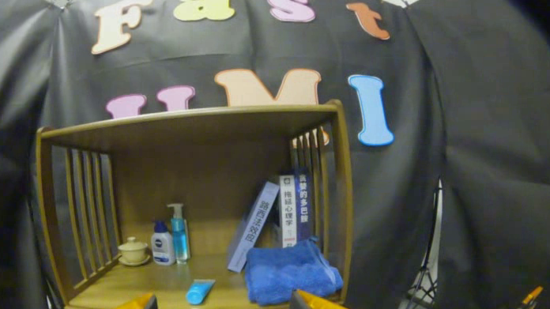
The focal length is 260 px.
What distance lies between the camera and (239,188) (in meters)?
0.776

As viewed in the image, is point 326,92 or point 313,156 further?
point 326,92

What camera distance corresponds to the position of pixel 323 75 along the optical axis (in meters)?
0.927

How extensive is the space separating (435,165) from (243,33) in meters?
1.002

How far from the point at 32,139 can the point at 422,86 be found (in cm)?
161.4

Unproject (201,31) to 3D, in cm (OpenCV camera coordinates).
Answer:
(-24.0, -54.2, 84.2)

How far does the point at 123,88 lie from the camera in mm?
778

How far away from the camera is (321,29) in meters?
0.938

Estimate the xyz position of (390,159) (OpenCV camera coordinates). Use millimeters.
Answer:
(467, 2, 973)

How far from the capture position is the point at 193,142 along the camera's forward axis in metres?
0.717

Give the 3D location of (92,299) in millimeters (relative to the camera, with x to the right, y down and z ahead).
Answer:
(-375, 339, 357)

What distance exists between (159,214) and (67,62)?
795mm

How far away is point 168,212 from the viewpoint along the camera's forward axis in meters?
0.726

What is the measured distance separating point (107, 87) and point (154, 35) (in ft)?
0.939

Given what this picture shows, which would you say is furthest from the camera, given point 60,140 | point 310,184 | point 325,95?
point 325,95

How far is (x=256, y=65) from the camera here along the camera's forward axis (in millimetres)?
874

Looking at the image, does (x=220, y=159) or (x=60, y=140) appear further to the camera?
(x=220, y=159)

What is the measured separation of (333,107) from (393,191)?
0.637m

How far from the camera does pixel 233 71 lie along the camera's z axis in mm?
857

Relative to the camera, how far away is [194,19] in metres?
0.839

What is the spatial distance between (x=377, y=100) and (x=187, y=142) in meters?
0.742

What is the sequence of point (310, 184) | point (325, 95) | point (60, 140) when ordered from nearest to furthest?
point (60, 140) → point (310, 184) → point (325, 95)
